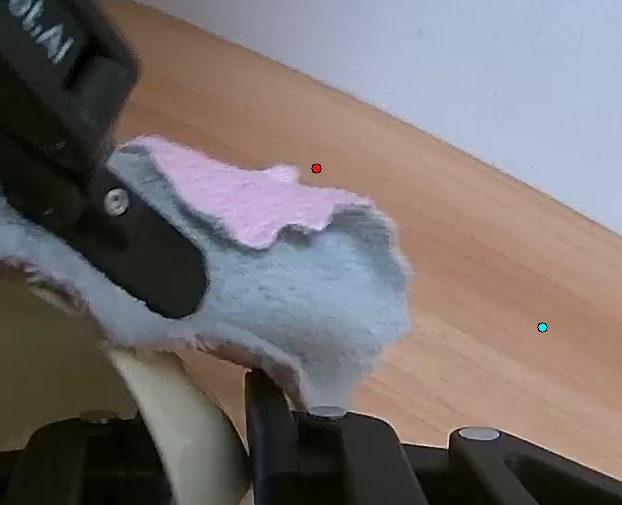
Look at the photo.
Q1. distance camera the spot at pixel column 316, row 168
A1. 0.434 meters from the camera.

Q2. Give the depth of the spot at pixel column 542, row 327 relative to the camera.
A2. That's 0.398 meters.

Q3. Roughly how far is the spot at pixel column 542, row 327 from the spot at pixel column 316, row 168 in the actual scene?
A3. Straight line: 0.171 meters.

